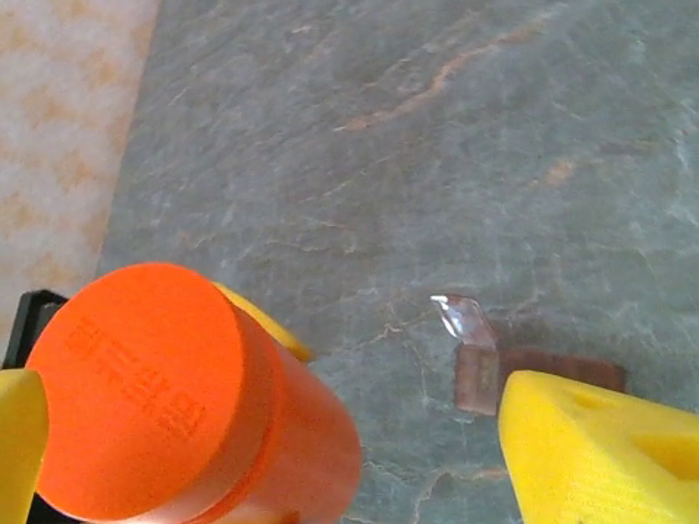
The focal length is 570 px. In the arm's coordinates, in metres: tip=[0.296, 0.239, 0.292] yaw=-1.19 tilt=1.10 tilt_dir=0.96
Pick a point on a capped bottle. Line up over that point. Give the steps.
Capped bottle: pixel (181, 410)
Spot straight below the gripper: (694, 408)
Error right in the picture ≈ -0.022 m
Error up in the picture ≈ -0.002 m
Picture right, in the arm's axes = (cos(yaw), sin(yaw)) = (cos(-1.19), sin(-1.19)) = (0.372, -0.928)
Picture up, in the arm's axes = (-sin(yaw), cos(yaw)) = (0.928, 0.372)
Move = error right × picture right + error up × picture up = -0.022 × (0.372, -0.928) + (-0.002) × (0.928, 0.372) = (-0.010, 0.020) m
Target = tip + move = (0.296, 0.239) + (-0.010, 0.020) = (0.286, 0.259) m
Length of the move = √((-0.010)² + 0.020²) = 0.022 m
Lined up before moving (within 0.02 m)? 0.022 ≥ 0.02, so no
